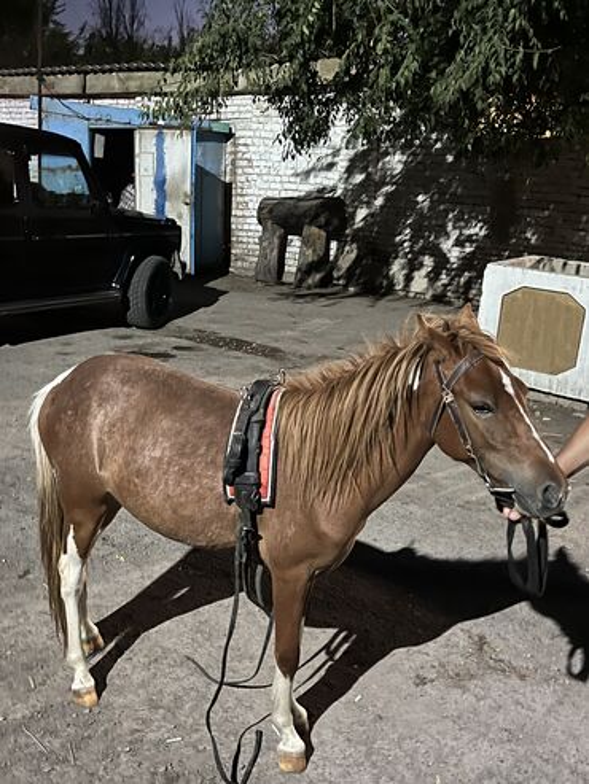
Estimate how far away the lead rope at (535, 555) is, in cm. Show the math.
Edge pixels: (530, 518), (530, 596)
Actual span ≈ 26.4 cm
Span in the image = 596 − 518 = 78 px
Focal length ≈ 780 px
Depth = focal length × actual span / span in the image = 780 × 26.4 / 78 = 264.0 cm
